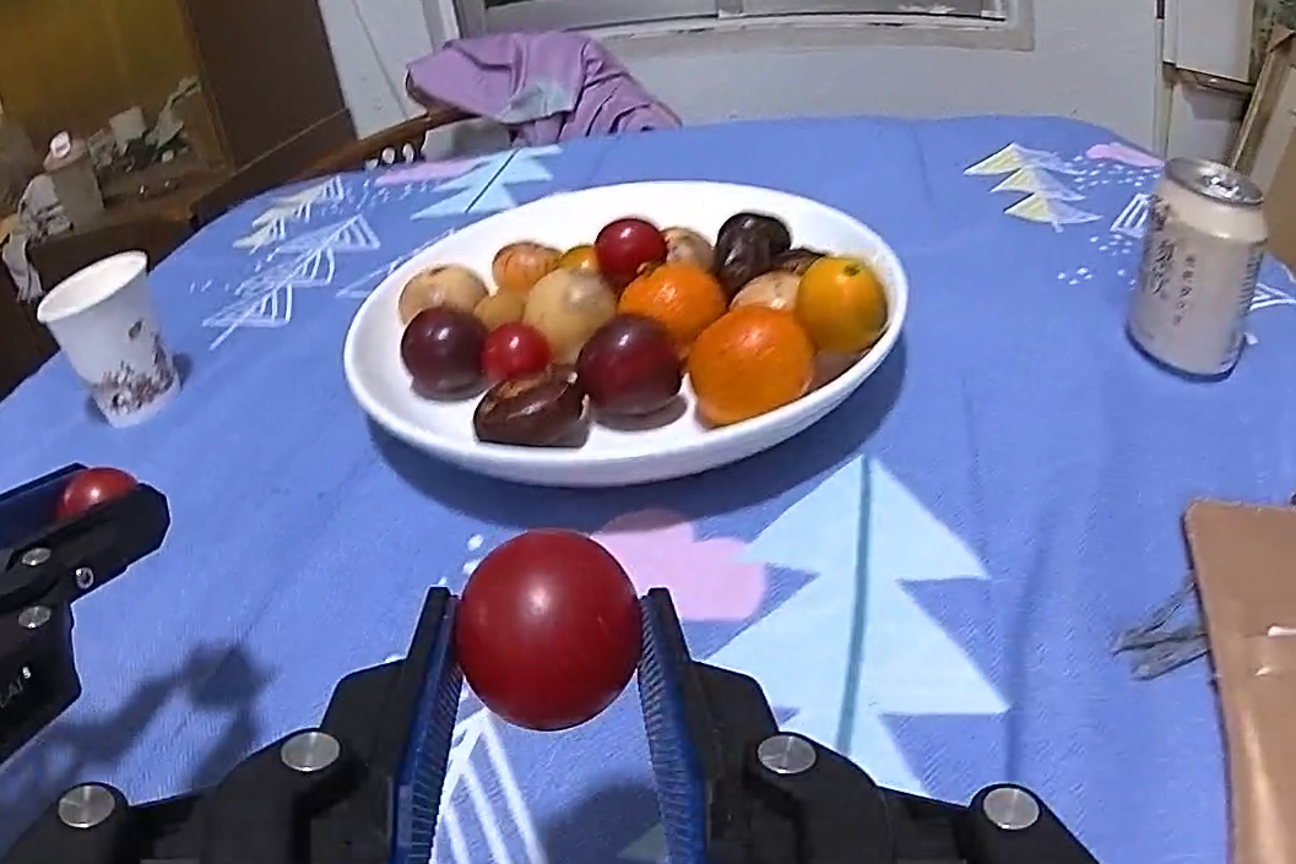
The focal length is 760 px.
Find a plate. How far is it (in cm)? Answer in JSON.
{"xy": [666, 450], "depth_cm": 23.5}
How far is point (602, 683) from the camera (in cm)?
10.8
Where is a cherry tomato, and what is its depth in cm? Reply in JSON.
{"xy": [87, 489], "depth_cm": 17.6}
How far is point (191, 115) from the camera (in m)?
1.16
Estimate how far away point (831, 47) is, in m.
1.19
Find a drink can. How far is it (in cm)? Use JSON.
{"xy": [1197, 295], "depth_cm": 23.7}
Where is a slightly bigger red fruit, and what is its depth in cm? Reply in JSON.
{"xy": [549, 615], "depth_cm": 10.7}
